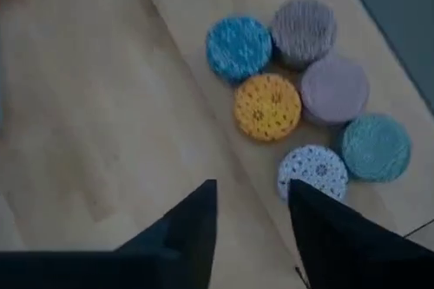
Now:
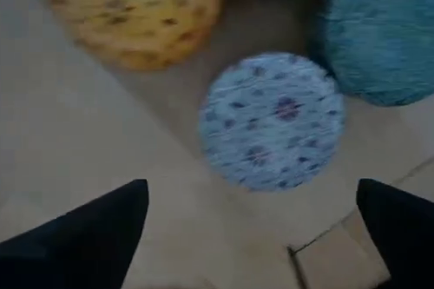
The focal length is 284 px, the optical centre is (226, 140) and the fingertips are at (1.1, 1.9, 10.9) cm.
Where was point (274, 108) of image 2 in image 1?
[315, 168]
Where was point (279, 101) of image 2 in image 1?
[318, 165]
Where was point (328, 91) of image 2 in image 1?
[341, 166]
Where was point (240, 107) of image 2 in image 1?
[301, 164]
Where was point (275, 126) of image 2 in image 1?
[315, 176]
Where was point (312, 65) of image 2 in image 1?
[334, 153]
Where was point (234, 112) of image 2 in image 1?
[298, 165]
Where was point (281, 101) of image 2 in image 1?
[319, 165]
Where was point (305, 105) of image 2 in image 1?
[329, 170]
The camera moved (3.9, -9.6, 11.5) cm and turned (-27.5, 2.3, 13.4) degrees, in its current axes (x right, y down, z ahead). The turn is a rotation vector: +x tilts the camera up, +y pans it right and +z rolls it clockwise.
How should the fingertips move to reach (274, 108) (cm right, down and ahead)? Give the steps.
Match in image 1: (315, 168)
Lens distortion: small
Corrected for the turn = (315, 168) rotated by (27.5, -2.3, -13.4) degrees = (297, 5)
Disparity in y = 5 − 108 = -103 px
Pixels from centre = 5 − 140 = -135 px
Depth = (focal length × move down − pixels from centre × move ahead) / disparity = (284 × (-9.6) − (-135) × 11.5) / (-103) = (-2726.4 − (-1552.5)) / (-103) = -1173.9 / (-103) = 11.4 cm
Right of the camera = (x − centre x) × depth / focal length = (274 − 226) × 11.4 / 284 = 1.9 cm
Down from the camera = (y − centre y) × depth / focal length = (108 − 140) × 11.4 / 284 = -1.3 cm
From the fingertips = (right, down, depth) − fingertips = (1.9, -1.3, 11.4) − (1.1, 1.9, 10.9) = (0.8, -3.2, 0.5) cm
Would the fingertips close on that exact spot? no
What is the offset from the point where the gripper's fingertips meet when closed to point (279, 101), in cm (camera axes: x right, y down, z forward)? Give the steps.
Match in image 1: (318, 165)
Lens distortion: small
Corrected for the turn = (318, 165) rotated by (27.5, -2.3, -13.4) degrees = (300, 1)
Disparity in y = 1 − 101 = -100 px
Pixels from centre = 1 − 140 = -139 px
Depth = (focal length × move down − pixels from centre × move ahead) / disparity = (284 × (-9.6) − (-139) × 11.5) / (-100) = (-2726.4 − (-1598.5)) / (-100) = -1127.9 / (-100) = 11.3 cm
Right of the camera = (x − centre x) × depth / focal length = (279 − 226) × 11.3 / 284 = 2.1 cm
Down from the camera = (y − centre y) × depth / focal length = (101 − 140) × 11.3 / 284 = -1.6 cm
From the fingertips = (right, down, depth) − fingertips = (2.1, -1.6, 11.3) − (1.1, 1.9, 10.9) = (1.0, -3.5, 0.4) cm
Would the fingertips close on that exact spot? no
